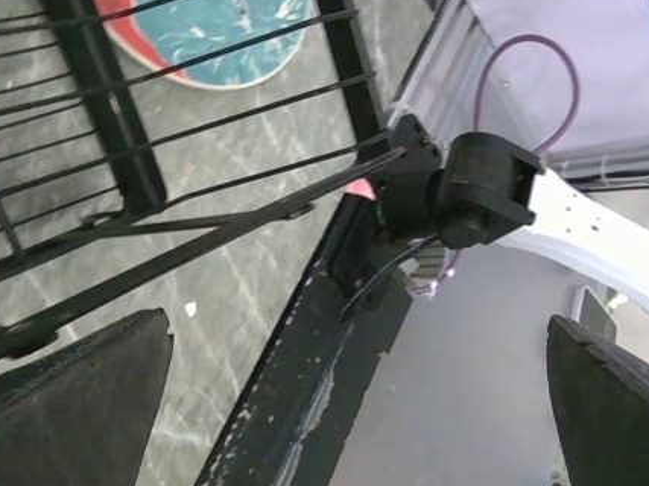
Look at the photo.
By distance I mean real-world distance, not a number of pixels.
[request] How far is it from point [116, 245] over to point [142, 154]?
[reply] 7.8 cm
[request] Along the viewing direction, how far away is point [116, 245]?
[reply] 44.1 cm
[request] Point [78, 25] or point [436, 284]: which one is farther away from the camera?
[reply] Point [436, 284]
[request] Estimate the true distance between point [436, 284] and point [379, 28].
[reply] 26.3 cm
